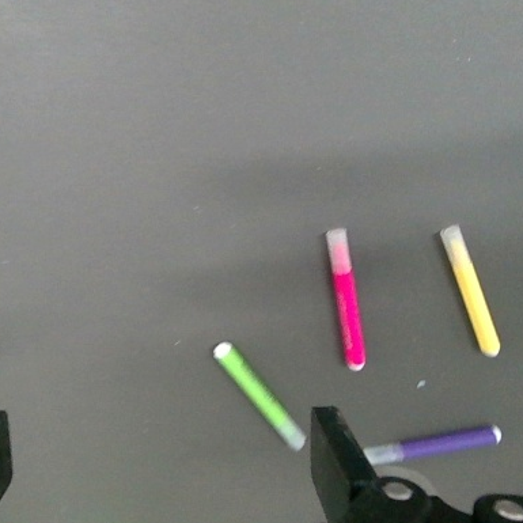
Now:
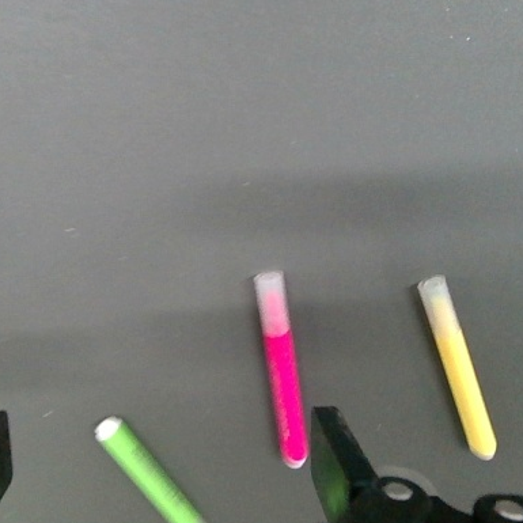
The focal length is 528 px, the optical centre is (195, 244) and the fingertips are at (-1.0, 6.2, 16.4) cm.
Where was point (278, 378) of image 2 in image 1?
[344, 305]
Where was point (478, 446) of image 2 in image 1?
[487, 348]
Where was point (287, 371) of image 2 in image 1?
[350, 300]
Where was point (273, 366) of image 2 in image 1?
[341, 296]
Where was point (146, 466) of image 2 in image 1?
[250, 376]
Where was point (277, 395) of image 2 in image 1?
[343, 318]
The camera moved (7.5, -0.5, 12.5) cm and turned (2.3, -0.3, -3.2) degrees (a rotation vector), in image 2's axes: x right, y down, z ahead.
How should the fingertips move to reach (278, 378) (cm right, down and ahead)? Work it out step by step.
Same point in image 1: (344, 305)
Lens distortion: small
With the camera's turn undone = (344, 305) rotated by (-2.3, 0.3, 3.2) degrees = (344, 335)
Shift in x = 344 - 278 = 66 px
Pixels from centre = 344 - 195 = 149 px
Depth = (focal length * move right - pixels from centre * move ahead) / shift = (528 * 7.5 - 149 * 12.5) / 66 = (3960 - 1862.5) / 66 = 2097.5 / 66 = 31.8 cm
Right of the camera = (x - centre x) * depth / focal length = (278 - 195) * 31.8 / 528 = 5.0 cm
Down from the camera = (y - centre y) * depth / focal length = (378 - 244) * 31.8 / 528 = 8.1 cm
From the fingertips = (right, down, depth) - fingertips = (5.0, 8.1, 31.8) - (-1.0, 6.2, 16.4) = (6.0, 1.9, 15.4) cm
Would the fingertips close on that exact spot? no
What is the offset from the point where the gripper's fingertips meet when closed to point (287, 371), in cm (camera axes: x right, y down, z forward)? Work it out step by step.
Same point in image 1: (350, 300)
Lens distortion: small
With the camera's turn undone = (350, 300) rotated by (-2.3, 0.3, 3.2) degrees = (350, 330)
Shift in x = 350 - 287 = 63 px
Pixels from centre = 350 - 195 = 155 px
Depth = (focal length * move right - pixels from centre * move ahead) / shift = (528 * 7.5 - 155 * 12.5) / 63 = (3960 - 1937.5) / 63 = 2022.5 / 63 = 32.1 cm
Right of the camera = (x - centre x) * depth / focal length = (287 - 195) * 32.1 / 528 = 5.6 cm
Down from the camera = (y - centre y) * depth / focal length = (371 - 244) * 32.1 / 528 = 7.7 cm
From the fingertips = (right, down, depth) - fingertips = (5.6, 7.7, 32.1) - (-1.0, 6.2, 16.4) = (6.6, 1.5, 15.7) cm
Would the fingertips close on that exact spot? no
